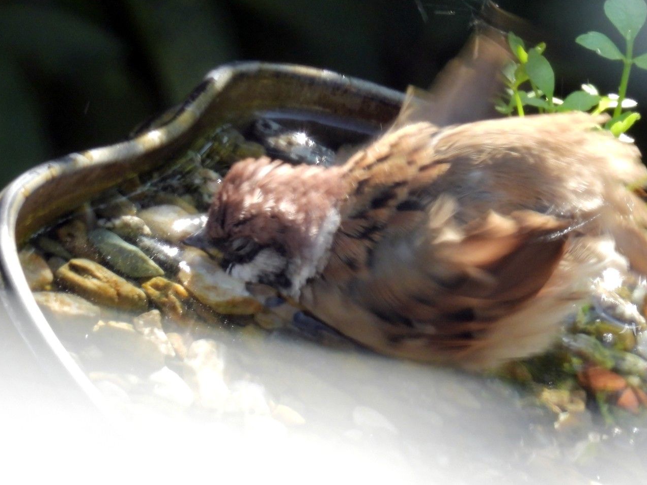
How far is it from the spot at (275, 102) over to the sparrow at (448, 226)?
Answer: 11.9 centimetres
How far is it from the spot at (168, 222) over to the pebble at (101, 285)?
Answer: 3.9 centimetres
How far is it from the spot at (480, 374) over to the spot at (413, 349)?
Answer: 2.0 centimetres
What depth would a depth sensor at the camera report for the sparrow at (448, 226)?
Answer: 35.5 centimetres
Report the depth value at the pebble at (101, 285).
Answer: 36.8 centimetres
What's the range from the camera to the spot at (480, 374)?
Answer: 37.3 centimetres
depth from camera for the spot at (413, 349)
Answer: 36.3 centimetres
